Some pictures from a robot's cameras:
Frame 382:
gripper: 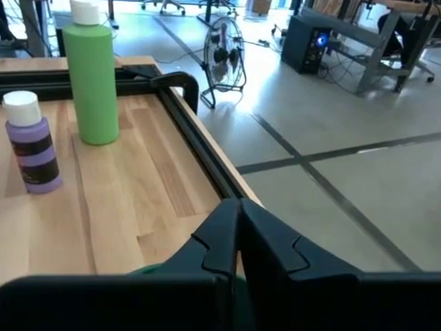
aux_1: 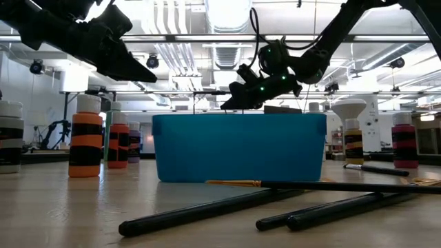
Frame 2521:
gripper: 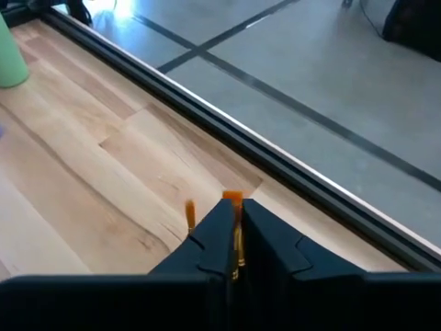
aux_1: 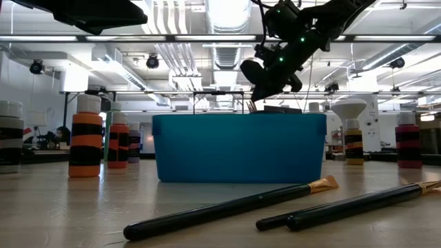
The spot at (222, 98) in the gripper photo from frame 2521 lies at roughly 168cm from the camera.
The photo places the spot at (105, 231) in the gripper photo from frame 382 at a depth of 27cm.
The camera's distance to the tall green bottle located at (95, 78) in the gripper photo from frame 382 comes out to 33cm.
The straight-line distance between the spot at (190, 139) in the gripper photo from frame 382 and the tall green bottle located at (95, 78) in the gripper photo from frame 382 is 14cm.
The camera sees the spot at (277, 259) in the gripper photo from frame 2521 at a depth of 7cm.
